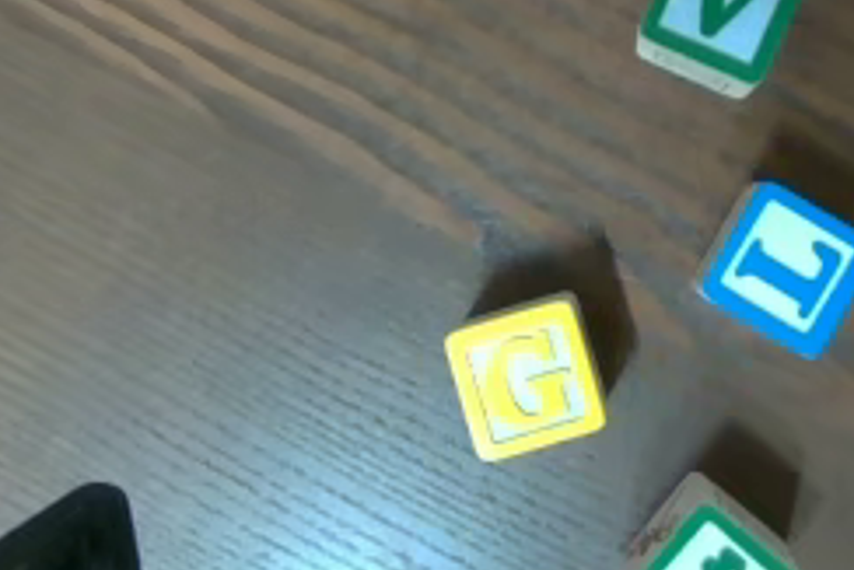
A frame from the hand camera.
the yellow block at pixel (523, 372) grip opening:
3 cm
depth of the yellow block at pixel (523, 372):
26 cm
